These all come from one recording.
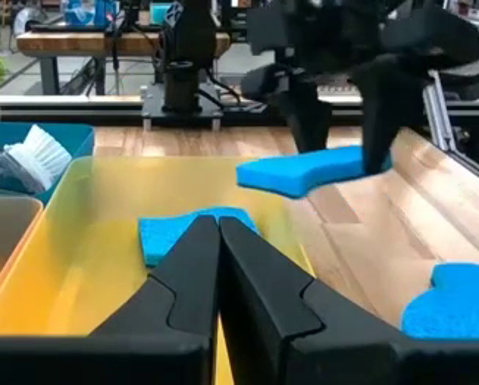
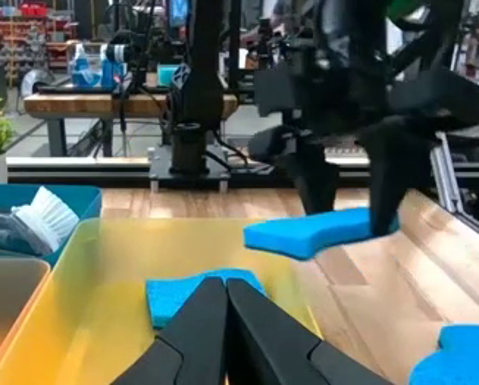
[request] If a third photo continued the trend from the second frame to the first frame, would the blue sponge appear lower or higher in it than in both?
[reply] higher
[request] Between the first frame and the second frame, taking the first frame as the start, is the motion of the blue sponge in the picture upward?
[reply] no
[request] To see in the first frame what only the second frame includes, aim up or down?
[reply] up
